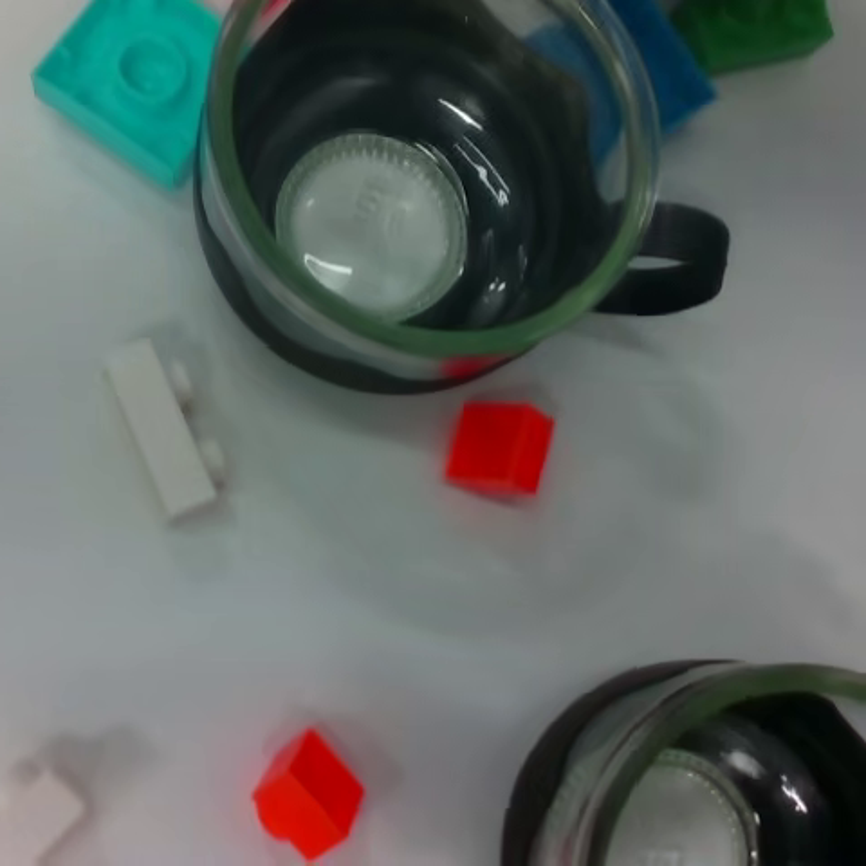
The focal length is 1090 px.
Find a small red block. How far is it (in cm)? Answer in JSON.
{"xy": [309, 791], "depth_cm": 19.4}
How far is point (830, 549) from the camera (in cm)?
23.0
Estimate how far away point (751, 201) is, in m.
0.241
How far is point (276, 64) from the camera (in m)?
0.198
